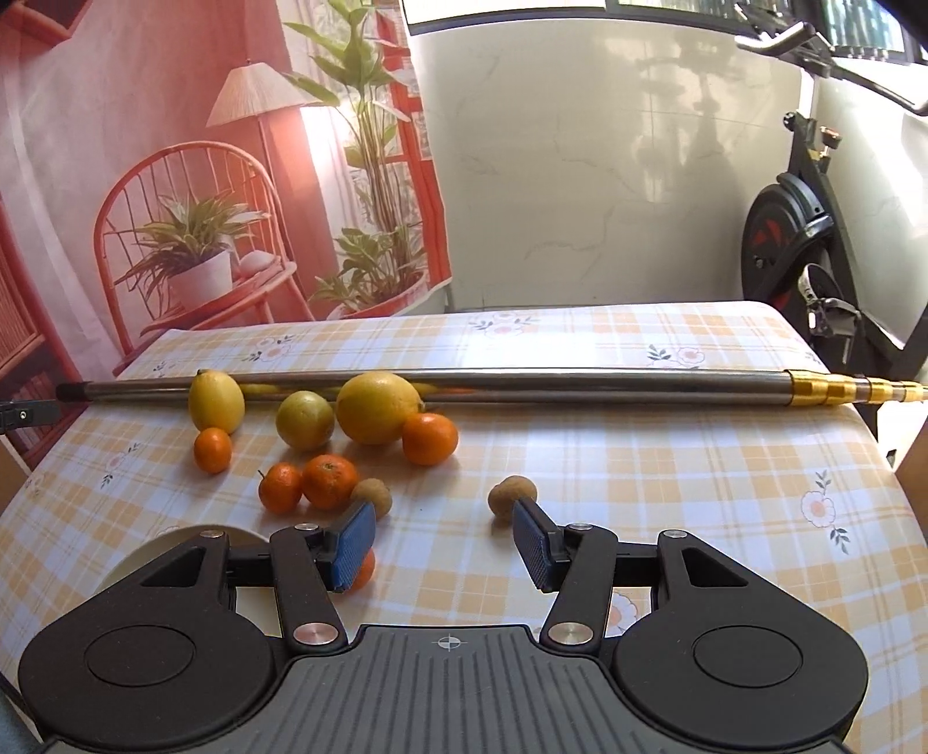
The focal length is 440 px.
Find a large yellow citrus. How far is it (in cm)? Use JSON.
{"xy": [377, 408], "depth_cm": 29.9}
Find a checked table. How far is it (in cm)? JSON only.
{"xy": [667, 464], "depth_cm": 26.2}
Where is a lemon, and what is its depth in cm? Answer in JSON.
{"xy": [216, 402], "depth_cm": 34.0}
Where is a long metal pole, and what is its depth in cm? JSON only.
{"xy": [580, 386], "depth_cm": 31.0}
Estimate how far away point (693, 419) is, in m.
0.288
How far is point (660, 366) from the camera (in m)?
0.344
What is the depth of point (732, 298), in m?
1.237
